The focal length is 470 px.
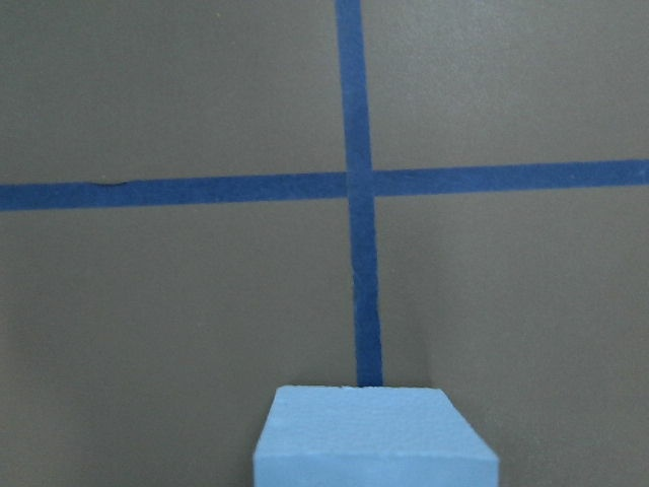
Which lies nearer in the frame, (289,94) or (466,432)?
(466,432)

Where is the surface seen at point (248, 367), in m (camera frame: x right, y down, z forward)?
(-0.029, 0.048, 0.179)

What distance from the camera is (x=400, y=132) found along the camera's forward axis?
0.183 meters

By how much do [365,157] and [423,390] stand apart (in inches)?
3.51

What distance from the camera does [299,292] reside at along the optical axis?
0.591 feet

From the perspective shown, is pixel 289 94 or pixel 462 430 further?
pixel 289 94

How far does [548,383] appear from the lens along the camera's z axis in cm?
17.9

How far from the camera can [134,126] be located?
183 mm

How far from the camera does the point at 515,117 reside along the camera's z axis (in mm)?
184

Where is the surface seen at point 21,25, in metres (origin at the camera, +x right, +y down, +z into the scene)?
(-0.120, -0.086, 0.184)

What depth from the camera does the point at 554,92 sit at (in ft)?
0.605

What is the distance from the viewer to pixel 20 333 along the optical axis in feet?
0.587

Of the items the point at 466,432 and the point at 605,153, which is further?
the point at 605,153

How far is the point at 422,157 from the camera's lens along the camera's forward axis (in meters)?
0.183

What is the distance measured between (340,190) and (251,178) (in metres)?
0.035

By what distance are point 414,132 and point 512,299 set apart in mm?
75

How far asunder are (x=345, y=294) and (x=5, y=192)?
0.453 feet

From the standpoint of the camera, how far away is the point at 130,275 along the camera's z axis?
18.0cm

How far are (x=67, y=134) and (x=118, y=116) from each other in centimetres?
2.1

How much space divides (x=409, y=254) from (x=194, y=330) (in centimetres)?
8.8

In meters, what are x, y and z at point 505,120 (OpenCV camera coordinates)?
(0.071, -0.048, 0.184)
